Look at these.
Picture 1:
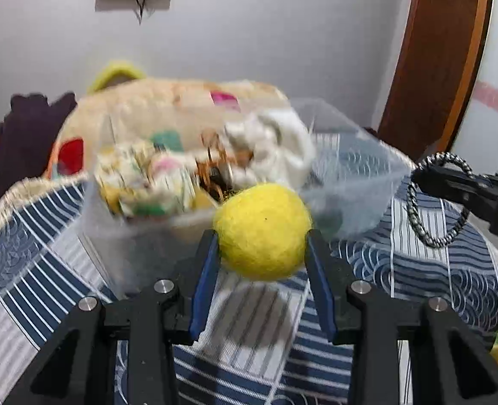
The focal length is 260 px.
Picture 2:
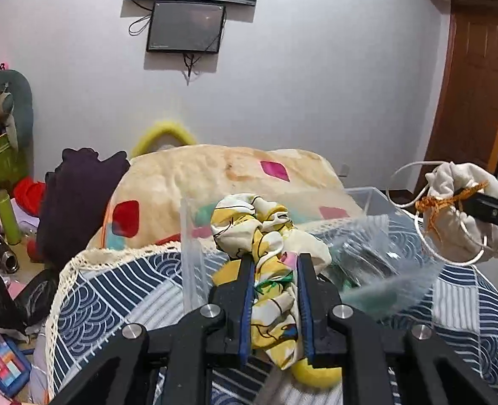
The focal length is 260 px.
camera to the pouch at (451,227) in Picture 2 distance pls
0.138 m.
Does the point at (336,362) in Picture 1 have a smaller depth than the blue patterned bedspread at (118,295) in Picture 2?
Yes.
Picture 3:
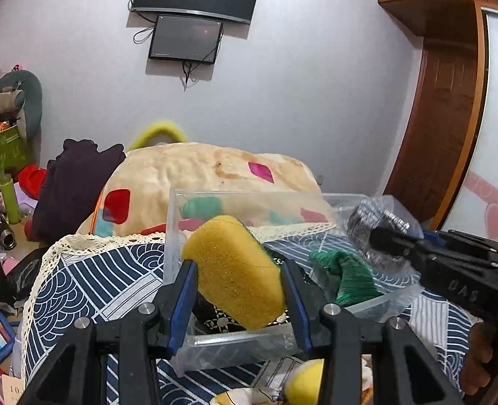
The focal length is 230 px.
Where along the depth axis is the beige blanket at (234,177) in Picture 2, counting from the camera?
0.707 m.
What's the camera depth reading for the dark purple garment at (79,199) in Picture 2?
0.562 m.
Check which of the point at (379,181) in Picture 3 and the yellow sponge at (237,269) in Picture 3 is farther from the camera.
The point at (379,181) in Picture 3.
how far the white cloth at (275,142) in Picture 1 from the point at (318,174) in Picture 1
0.049 m.
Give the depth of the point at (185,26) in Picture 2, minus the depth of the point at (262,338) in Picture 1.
0.933 m.
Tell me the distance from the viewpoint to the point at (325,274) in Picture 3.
0.229 m.
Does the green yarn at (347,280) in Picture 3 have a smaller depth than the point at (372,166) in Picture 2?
Yes.
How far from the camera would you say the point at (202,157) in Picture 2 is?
0.758 m.
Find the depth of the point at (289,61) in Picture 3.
1.314 m.
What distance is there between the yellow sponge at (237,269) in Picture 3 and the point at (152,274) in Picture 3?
0.150 m.
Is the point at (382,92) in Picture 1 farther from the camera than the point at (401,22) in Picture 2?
Yes.
